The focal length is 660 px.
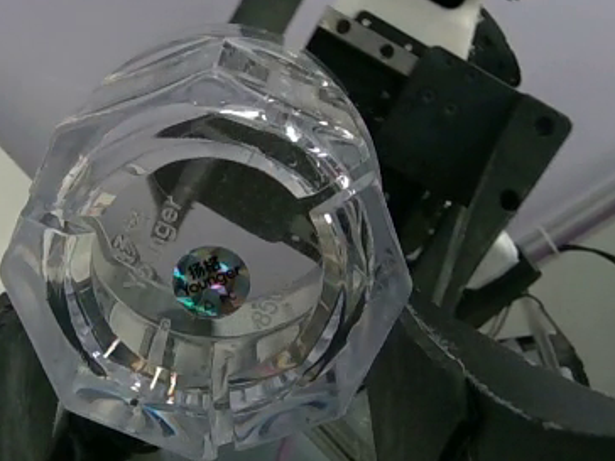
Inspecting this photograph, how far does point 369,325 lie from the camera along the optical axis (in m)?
0.114

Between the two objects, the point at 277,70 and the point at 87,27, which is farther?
the point at 87,27

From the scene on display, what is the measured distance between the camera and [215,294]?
0.118 metres

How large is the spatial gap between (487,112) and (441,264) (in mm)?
68

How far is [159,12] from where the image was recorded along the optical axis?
27.69 inches

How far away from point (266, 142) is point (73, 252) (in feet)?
0.126

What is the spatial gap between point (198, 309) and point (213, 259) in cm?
1.0

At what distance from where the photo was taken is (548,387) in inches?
3.27

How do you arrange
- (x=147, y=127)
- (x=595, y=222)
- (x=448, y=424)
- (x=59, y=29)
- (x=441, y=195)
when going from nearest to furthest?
(x=448, y=424), (x=147, y=127), (x=441, y=195), (x=59, y=29), (x=595, y=222)

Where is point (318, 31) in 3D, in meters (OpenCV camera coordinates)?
(0.004, -0.081, 0.266)

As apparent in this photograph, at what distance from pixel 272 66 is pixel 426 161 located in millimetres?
146

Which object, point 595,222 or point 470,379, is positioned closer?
point 470,379

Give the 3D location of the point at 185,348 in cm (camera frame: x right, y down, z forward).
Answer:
(-2.2, 2.2, 12.0)

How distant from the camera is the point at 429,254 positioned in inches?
9.16

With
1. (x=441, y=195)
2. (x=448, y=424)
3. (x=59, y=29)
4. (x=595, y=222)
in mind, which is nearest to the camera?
(x=448, y=424)

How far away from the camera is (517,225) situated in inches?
32.10

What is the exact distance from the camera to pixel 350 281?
0.114m

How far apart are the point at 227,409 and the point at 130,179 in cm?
4.4

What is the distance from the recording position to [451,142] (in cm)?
25.7

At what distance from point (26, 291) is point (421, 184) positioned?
0.180 metres

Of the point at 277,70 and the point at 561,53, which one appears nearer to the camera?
the point at 277,70

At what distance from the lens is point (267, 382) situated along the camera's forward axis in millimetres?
117

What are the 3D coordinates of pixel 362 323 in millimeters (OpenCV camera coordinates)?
(9, 16, 114)
